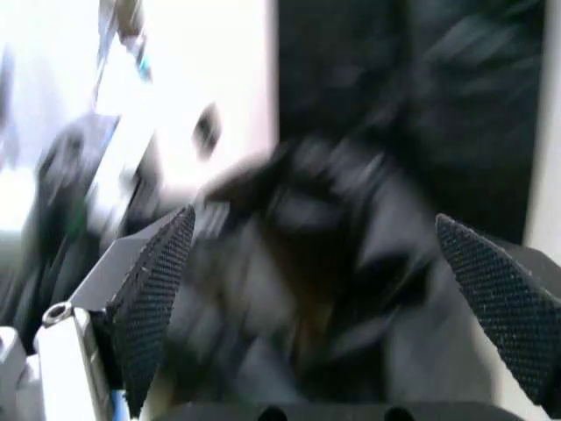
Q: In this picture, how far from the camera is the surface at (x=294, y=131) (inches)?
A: 16.5 inches.
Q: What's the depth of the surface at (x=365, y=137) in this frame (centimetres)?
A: 39.8 centimetres.
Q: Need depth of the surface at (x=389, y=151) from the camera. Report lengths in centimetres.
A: 38.2 centimetres.
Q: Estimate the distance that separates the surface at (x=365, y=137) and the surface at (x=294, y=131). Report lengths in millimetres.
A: 100 millimetres.
